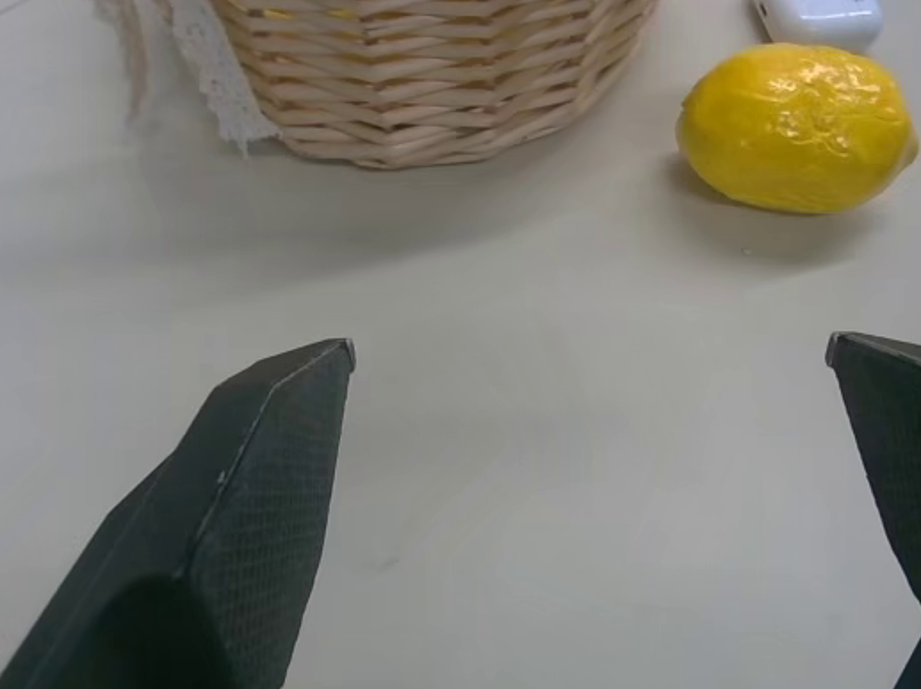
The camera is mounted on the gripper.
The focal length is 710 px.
measured depth of the lemon:
0.213 metres
the lemon aperture needed:
0.072 metres
